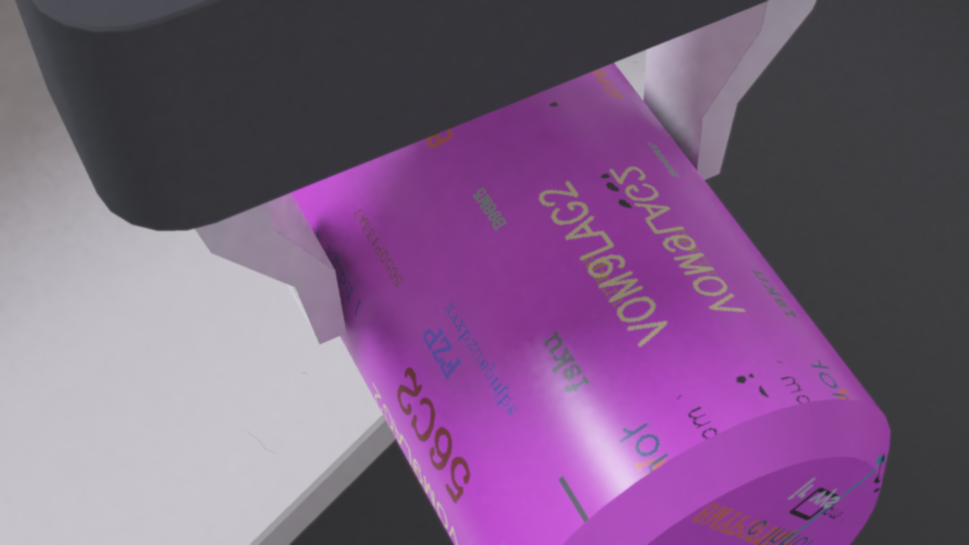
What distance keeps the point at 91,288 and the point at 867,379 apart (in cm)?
112.5

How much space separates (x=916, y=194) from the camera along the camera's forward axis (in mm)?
1782

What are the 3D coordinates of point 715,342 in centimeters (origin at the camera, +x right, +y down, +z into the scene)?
(3.4, 1.0, 24.4)

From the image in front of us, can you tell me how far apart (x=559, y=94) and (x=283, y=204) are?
49 mm

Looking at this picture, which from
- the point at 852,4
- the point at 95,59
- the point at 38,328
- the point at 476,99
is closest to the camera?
the point at 95,59

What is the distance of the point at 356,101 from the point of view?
0.219 metres

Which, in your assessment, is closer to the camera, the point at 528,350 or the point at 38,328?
the point at 528,350

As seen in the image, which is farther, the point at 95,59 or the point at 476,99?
the point at 476,99

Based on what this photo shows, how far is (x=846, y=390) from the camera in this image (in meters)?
0.249

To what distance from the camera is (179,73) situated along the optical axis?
0.659 feet

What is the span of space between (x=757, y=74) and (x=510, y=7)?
0.076 meters

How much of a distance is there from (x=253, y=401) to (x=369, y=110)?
458mm

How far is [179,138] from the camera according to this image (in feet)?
0.687

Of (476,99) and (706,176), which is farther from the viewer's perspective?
(706,176)

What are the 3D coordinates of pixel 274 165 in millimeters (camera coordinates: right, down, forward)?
(-28, -14, 221)

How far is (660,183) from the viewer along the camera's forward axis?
267mm

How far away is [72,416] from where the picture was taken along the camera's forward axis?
66.3cm

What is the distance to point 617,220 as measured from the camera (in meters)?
0.258

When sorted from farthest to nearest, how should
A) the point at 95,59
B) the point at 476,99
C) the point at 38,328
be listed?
the point at 38,328 > the point at 476,99 > the point at 95,59

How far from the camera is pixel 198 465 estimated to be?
0.653m

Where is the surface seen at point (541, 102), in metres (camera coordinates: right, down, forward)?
(0.009, -0.028, 0.273)

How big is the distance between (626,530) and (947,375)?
150.8 centimetres

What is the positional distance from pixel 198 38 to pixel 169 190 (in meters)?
0.026
